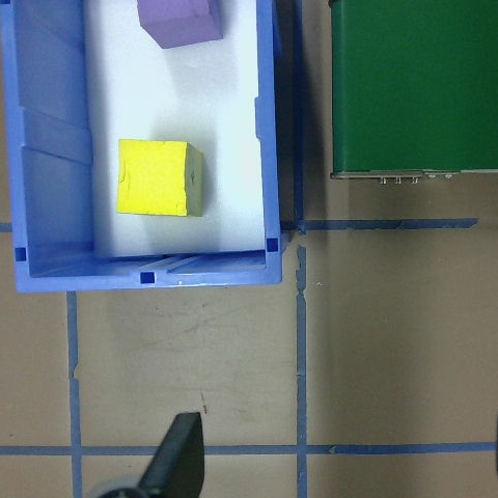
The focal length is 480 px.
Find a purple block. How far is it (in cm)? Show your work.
Position in the image: (177, 19)
Edge pixels: (140, 24), (221, 24)
Apparent size = 221 - 140 = 81 px
Actual size: about 6.9 cm
Distance from the camera = focal length * actual size / apparent size = 480 * 6.9 / 81 = 40.9 cm
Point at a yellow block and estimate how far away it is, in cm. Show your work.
Position in the image: (158, 176)
Edge pixels: (117, 176), (202, 179)
Apparent size = sqrt((202 - 117)^2 + (179 - 176)^2) = 85 px
Actual size: about 7.4 cm
Distance from the camera = focal length * actual size / apparent size = 480 * 7.4 / 85 = 41.8 cm
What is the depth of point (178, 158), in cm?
40.3
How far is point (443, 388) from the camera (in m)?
0.509
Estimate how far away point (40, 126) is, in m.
0.382
